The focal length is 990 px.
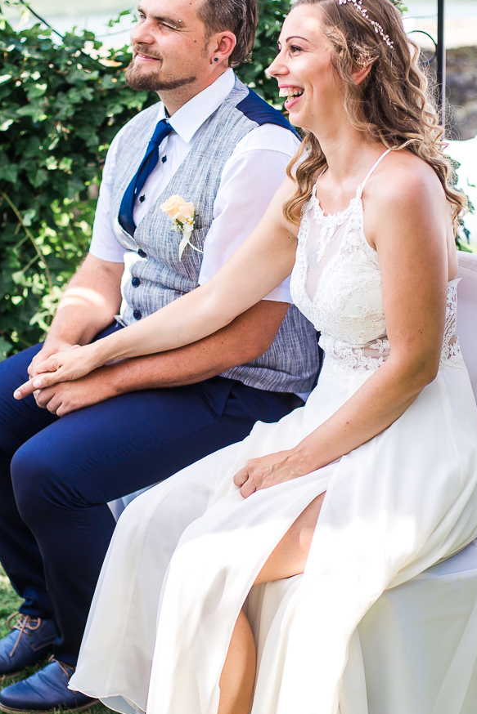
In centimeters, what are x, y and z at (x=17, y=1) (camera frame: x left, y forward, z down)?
(72, 319, -116)

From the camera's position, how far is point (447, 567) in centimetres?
180

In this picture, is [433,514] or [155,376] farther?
[155,376]

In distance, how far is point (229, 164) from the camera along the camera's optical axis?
2280mm

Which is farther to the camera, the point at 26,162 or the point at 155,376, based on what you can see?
the point at 26,162

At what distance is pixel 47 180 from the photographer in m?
3.22

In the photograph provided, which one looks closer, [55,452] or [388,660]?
[388,660]

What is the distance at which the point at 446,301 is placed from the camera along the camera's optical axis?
6.20 ft

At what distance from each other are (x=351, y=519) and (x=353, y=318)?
0.40 meters

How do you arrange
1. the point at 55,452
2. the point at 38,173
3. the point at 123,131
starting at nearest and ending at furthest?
the point at 55,452
the point at 123,131
the point at 38,173

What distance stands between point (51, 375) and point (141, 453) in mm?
305

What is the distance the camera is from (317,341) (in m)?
2.36

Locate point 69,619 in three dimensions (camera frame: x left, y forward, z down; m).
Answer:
(0.39, 2.27, 0.60)

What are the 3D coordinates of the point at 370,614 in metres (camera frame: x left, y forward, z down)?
(-0.23, 1.71, 0.44)

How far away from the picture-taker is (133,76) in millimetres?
2360

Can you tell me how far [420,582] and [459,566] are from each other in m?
0.10

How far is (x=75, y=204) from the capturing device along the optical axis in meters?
3.41

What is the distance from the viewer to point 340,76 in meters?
1.90

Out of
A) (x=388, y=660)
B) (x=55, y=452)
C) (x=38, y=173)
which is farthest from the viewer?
(x=38, y=173)

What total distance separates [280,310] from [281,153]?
0.36 m

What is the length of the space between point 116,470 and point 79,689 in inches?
18.0

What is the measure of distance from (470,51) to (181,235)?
5.88 m

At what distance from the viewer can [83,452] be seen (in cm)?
213
